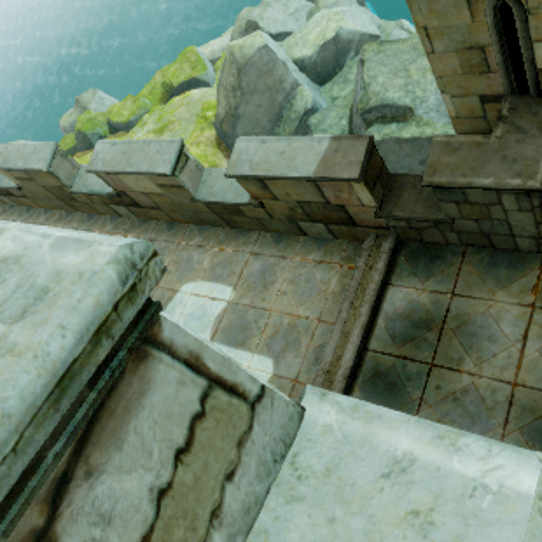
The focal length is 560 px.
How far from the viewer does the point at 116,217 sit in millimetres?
12578

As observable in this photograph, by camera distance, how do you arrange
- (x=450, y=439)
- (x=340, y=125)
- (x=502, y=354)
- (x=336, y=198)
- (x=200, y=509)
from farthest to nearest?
(x=340, y=125)
(x=336, y=198)
(x=502, y=354)
(x=450, y=439)
(x=200, y=509)

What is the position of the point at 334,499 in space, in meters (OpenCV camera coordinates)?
(0.15, 0.53, 1.33)

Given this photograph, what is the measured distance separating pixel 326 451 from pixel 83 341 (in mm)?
776

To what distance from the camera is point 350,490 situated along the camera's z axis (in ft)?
4.37

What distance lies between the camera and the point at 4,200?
15224 millimetres

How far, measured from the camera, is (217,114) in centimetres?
2731

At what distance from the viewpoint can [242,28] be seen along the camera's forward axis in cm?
3275

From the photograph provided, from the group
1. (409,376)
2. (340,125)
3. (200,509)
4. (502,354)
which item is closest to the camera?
(200,509)

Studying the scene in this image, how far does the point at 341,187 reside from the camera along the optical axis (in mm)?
7612

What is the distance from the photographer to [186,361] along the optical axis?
3.72 feet

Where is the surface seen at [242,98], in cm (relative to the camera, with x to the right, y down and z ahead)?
(-133, -805, 2566)

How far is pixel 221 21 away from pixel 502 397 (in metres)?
64.5

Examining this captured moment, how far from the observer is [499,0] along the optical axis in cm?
549

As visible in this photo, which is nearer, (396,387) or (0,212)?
(396,387)

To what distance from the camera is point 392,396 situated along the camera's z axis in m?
7.19

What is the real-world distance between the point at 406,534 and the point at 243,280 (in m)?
8.57

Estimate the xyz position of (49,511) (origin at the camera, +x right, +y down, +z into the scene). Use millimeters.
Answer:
(-354, 382, 915)

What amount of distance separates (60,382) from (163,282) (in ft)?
33.0

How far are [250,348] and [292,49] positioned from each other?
2153cm

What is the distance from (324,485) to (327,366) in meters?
6.43

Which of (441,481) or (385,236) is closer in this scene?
(441,481)
